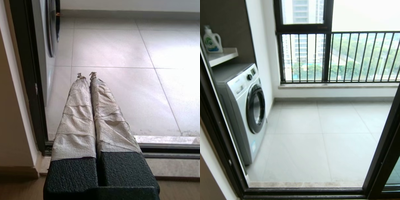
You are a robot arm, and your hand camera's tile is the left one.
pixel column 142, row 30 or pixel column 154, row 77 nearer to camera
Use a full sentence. Out of pixel column 142, row 30 and pixel column 154, row 77, closest to the camera is pixel column 154, row 77.
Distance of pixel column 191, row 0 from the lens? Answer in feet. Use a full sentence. The distance from the camera to pixel column 191, row 0 is 7.5 feet.
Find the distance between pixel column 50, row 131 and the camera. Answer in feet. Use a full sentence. Relative to the camera, pixel column 50, row 131 sits at a depth of 4.3 feet.
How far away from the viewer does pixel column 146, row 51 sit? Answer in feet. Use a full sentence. The distance between the camera and pixel column 146, row 51 comes out to 6.4 feet.
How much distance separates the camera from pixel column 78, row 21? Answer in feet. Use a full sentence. Pixel column 78, row 21 has a depth from the camera of 7.1 feet.
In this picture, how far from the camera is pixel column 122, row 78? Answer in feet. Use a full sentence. The distance between the camera and pixel column 122, row 78 comes out to 5.6 feet.
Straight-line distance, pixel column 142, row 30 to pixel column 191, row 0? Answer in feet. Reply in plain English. Straight-line distance, pixel column 142, row 30 to pixel column 191, row 0: 2.1 feet.
